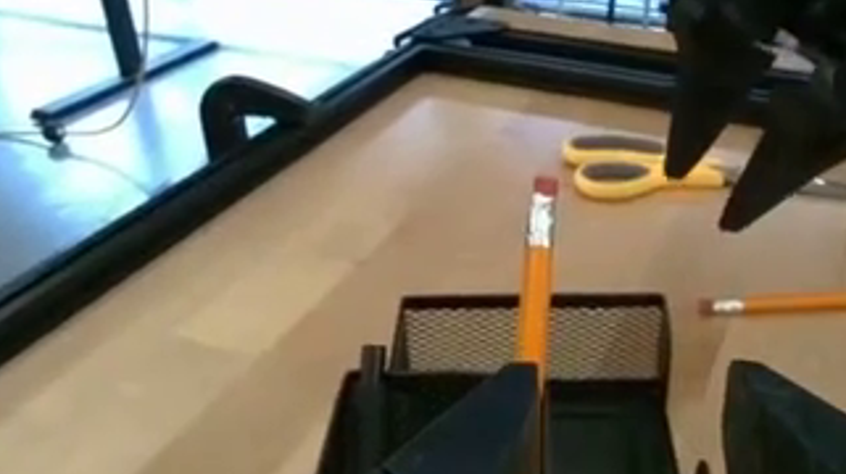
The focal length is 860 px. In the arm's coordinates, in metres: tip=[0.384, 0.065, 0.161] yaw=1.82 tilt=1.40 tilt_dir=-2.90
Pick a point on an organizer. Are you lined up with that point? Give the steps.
Organizer: pixel (604, 341)
Spot straight below the gripper: below the image
Offset right in the image ≈ 0.019 m
Offset up in the image ≈ 0.204 m
Image right, in the arm's axes = (cos(yaw), sin(yaw)) = (cos(1.82), sin(1.82)) = (-0.247, 0.969)
Image up, in the arm's axes = (-sin(yaw), cos(yaw)) = (-0.969, -0.247)
Move = offset right × image right + offset up × image up = 0.019 × (-0.247, 0.969) + 0.204 × (-0.969, -0.247) = (-0.202, -0.032) m
Target = tip + move = (0.384, 0.065) + (-0.202, -0.032) = (0.182, 0.033) m
Distance to move = √((-0.202)² + (-0.032)²) = 0.205 m
Lined up (within 0.02 m)? 0.205 ≥ 0.02, so no
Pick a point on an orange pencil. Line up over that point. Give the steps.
Orange pencil: pixel (536, 277)
Spot straight below the gripper: below the image
Offset right in the image ≈ -0.011 m
Offset up in the image ≈ 0.107 m
Image right, in the arm's axes = (cos(yaw), sin(yaw)) = (cos(1.82), sin(1.82)) = (-0.247, 0.969)
Image up, in the arm's axes = (-sin(yaw), cos(yaw)) = (-0.969, -0.247)
Move = offset right × image right + offset up × image up = -0.011 × (-0.247, 0.969) + 0.107 × (-0.969, -0.247) = (-0.101, -0.037) m
Target = tip + move = (0.384, 0.065) + (-0.101, -0.037) = (0.283, 0.028) m
Distance to move = √((-0.101)² + (-0.037)²) = 0.108 m
Lined up before moving (within 0.02 m)? 0.108 ≥ 0.02, so no
